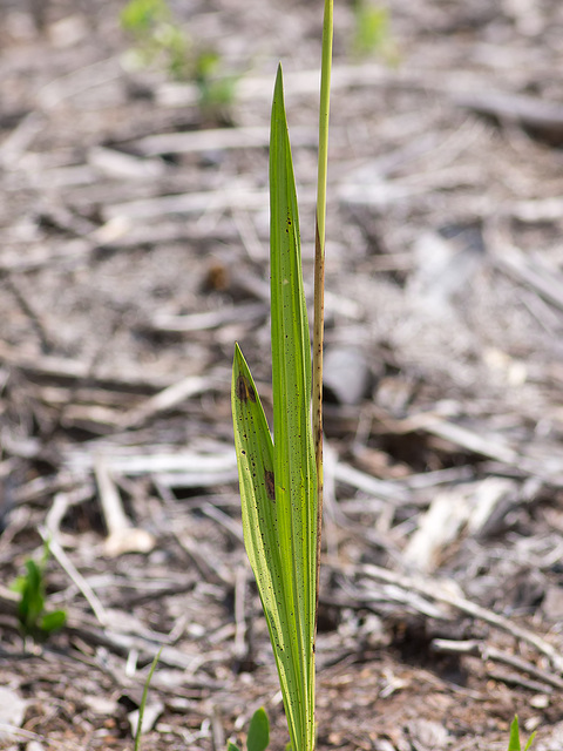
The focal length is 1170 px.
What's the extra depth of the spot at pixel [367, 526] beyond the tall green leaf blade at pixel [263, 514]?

0.272 m

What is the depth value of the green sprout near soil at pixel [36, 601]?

0.624 m

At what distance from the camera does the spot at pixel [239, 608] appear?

0.678 m

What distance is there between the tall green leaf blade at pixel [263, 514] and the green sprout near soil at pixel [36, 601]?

0.192 m

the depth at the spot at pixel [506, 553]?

0.709 m

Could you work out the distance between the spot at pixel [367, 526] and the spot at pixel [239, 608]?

0.121 m

